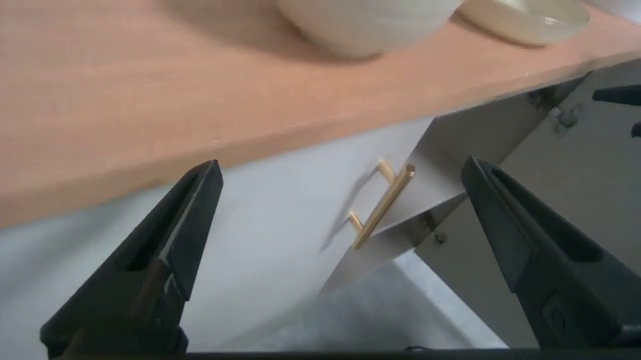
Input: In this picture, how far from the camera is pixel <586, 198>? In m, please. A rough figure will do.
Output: 0.62 meters.
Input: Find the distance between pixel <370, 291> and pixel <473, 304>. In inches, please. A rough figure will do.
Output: 11 inches.
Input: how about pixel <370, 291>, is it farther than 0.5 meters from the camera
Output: Yes.
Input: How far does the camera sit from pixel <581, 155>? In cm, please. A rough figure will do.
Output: 60 centimeters.
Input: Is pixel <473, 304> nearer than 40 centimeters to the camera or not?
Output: No.
